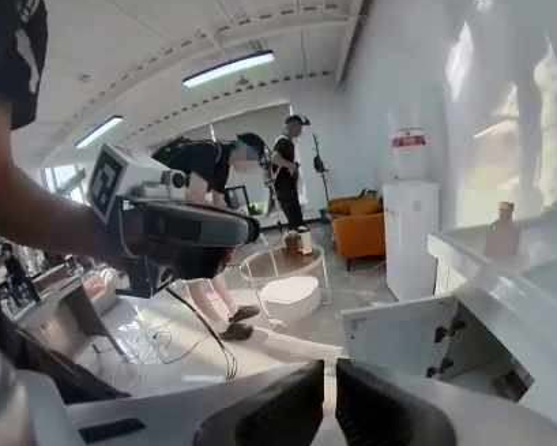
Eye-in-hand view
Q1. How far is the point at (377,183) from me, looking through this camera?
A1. about 2.36 m

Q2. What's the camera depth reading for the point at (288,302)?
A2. about 1.31 m

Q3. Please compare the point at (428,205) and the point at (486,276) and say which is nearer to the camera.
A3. the point at (486,276)

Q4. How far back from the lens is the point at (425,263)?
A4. about 1.08 m

